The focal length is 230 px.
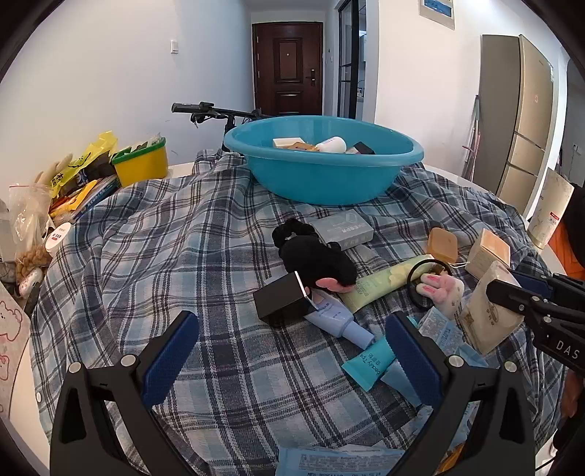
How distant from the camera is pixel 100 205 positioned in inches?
10.62

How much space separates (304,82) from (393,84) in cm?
275.6

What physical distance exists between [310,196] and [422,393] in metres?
0.282

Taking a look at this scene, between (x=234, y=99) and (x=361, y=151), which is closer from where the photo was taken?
(x=361, y=151)

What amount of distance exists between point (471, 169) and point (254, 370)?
76.50 inches

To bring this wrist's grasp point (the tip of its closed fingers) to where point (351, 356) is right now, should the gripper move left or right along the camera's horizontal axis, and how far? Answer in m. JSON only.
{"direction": "right", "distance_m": 0.048}

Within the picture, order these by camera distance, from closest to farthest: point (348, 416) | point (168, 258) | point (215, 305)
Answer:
point (348, 416)
point (215, 305)
point (168, 258)

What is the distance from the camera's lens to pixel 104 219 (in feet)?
0.931

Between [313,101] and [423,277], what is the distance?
4.181 meters

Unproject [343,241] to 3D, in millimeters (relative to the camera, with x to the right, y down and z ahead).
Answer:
(56, -7, 244)

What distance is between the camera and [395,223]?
0.920 feet

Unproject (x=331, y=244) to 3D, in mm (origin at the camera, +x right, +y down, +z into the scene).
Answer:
(38, -2, 213)

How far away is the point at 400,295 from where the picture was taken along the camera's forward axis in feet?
0.669

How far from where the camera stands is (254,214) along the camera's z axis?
1.009 feet

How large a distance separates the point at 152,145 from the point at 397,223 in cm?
50.8

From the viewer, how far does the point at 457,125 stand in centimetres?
124.3

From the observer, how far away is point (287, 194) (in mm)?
327

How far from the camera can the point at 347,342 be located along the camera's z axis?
0.172 meters

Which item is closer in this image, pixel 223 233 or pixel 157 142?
pixel 223 233

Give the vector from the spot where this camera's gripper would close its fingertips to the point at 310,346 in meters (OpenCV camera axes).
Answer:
(0.015, 0.046, 0.040)

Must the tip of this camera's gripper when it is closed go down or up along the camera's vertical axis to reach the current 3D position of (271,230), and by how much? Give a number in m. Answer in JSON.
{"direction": "up", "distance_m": 0.055}

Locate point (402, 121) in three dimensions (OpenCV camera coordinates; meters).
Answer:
(0.804, -0.917, 1.314)

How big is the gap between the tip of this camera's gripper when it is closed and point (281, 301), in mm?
34

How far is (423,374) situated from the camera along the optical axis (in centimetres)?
6.5

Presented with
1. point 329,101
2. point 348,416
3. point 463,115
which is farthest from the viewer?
point 329,101

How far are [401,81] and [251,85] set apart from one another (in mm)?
2808
